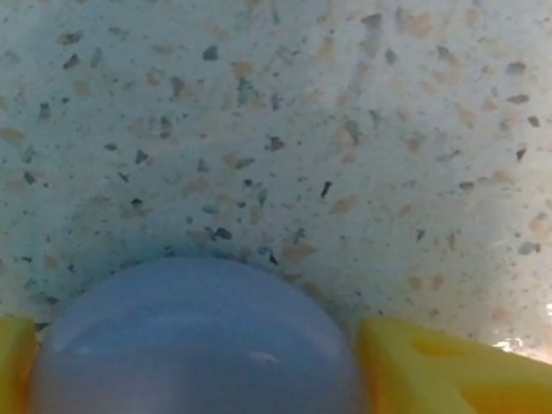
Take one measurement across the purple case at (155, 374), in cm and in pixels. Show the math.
Real span: about 4.4 cm
Edge pixels: (33, 374), (361, 374)
Span in pixels = 361 - 33 = 328 px
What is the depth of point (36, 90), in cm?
8.7
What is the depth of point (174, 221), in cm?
9.1
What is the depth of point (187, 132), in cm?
8.8
